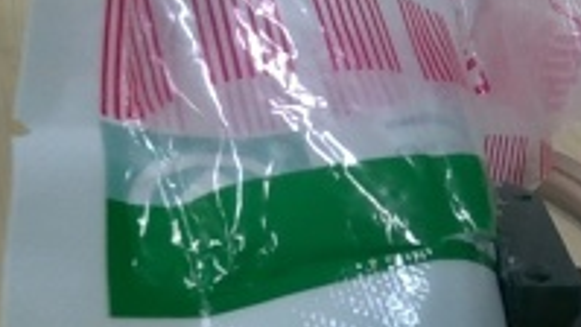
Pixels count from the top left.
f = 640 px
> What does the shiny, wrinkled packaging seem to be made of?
It seems to be made of thin, glossy plastic.
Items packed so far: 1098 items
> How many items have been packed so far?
1098 items
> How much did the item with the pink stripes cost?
The photo doesn't show a price, so I can't tell what it cost.
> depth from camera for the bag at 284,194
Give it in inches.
3 inches
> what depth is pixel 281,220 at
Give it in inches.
3 inches
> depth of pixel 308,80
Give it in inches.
3 inches
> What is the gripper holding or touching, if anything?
A black part at the right edge, possibly the gripper, seems to be up against the shiny packaging, but it isn't clear whether it is holding it.
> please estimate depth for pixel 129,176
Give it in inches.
3 inches
